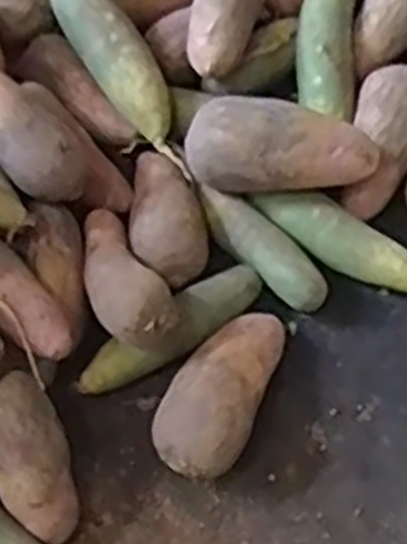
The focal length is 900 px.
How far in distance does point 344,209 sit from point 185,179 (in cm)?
15.4

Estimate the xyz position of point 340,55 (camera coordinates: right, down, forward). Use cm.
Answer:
(12.9, -20.3, 90.2)

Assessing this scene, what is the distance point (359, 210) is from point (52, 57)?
334 millimetres

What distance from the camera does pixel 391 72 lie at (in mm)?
900

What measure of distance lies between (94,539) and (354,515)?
23.0 centimetres

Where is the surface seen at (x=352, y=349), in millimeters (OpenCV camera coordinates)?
(139, 74, 852)

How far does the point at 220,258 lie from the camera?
872mm

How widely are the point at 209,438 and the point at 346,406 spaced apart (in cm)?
15.2

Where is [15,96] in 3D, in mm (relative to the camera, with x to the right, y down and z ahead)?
(-164, -151, 804)

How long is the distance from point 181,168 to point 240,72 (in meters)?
0.118

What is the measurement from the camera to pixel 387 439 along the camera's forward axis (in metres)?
0.810

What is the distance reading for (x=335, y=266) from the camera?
87.4cm

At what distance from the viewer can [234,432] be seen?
749 millimetres

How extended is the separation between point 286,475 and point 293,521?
0.042 metres

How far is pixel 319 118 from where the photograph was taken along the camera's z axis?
0.824 m

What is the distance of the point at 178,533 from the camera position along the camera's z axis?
0.771 m

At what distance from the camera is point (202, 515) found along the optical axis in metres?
0.780

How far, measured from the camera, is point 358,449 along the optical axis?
31.76 inches
